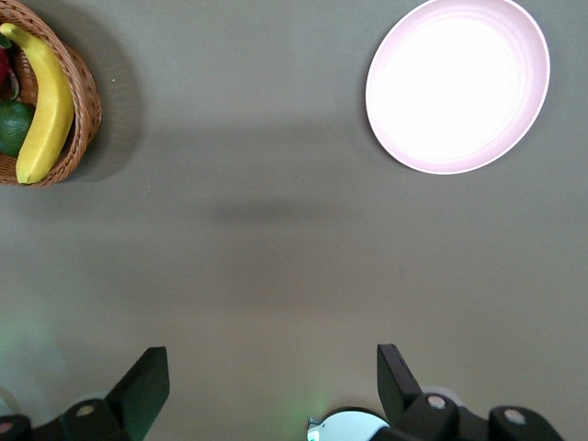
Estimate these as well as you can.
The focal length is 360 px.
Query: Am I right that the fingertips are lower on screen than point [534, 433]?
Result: No.
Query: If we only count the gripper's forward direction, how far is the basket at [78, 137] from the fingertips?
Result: Approximately 319 mm.
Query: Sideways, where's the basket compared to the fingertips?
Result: My estimate is 272 mm left.
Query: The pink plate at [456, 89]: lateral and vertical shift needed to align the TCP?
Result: Slide 203 mm right and 186 mm up.
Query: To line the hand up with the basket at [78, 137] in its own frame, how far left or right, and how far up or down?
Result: Move 272 mm left and 135 mm up.
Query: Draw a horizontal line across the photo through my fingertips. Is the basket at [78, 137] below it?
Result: No.
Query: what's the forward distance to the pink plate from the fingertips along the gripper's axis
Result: Looks like 275 mm.
